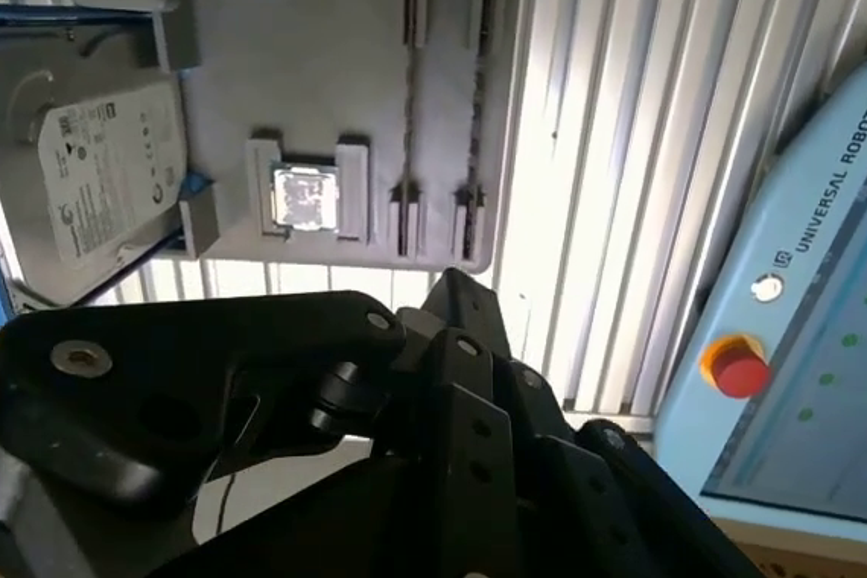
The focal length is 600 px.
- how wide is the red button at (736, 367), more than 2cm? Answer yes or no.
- Yes
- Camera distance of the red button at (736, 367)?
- 33.6cm
